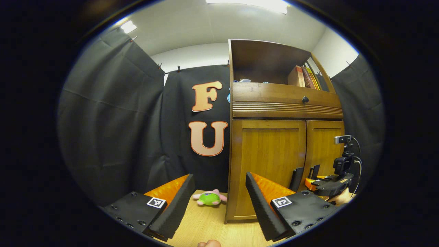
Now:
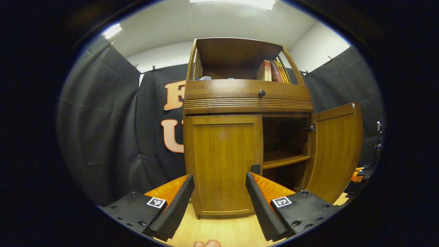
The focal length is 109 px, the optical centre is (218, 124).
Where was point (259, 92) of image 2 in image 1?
[303, 98]
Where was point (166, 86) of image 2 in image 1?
[193, 87]
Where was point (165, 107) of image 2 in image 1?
[193, 109]
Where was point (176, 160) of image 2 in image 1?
[202, 163]
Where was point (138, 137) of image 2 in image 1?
[162, 138]
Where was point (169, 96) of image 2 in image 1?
[198, 98]
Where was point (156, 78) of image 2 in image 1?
[182, 79]
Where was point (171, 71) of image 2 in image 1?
[197, 72]
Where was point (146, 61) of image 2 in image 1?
[170, 61]
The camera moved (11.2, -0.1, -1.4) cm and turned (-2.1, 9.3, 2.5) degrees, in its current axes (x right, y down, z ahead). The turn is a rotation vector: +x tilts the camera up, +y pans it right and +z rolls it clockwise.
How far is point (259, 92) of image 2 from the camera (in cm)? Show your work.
Match in image 1: (303, 98)
Lens distortion: too large to triangulate
Depth by eye ≈ 38.2 cm
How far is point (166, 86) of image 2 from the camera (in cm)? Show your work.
Match in image 1: (193, 87)
Lens distortion: too large to triangulate
Depth by eye ≈ 99.6 cm
